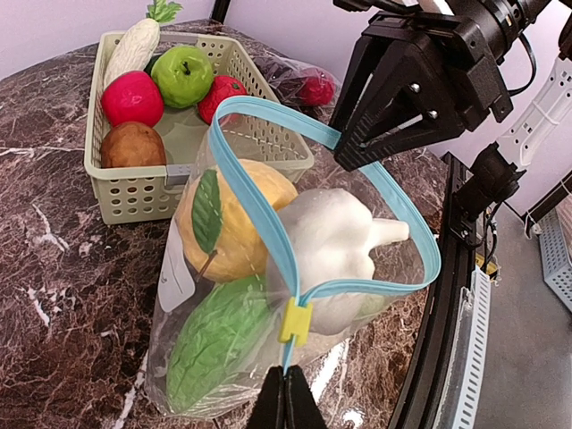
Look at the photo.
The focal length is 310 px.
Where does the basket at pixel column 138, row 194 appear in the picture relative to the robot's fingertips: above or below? In the picture, the basket at pixel column 138, row 194 is above the robot's fingertips.
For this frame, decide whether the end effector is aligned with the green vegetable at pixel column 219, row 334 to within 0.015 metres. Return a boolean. false
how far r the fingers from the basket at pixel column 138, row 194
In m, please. 0.203 metres, roughly.
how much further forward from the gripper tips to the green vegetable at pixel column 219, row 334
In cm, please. About 3.6 centimetres along the axis.
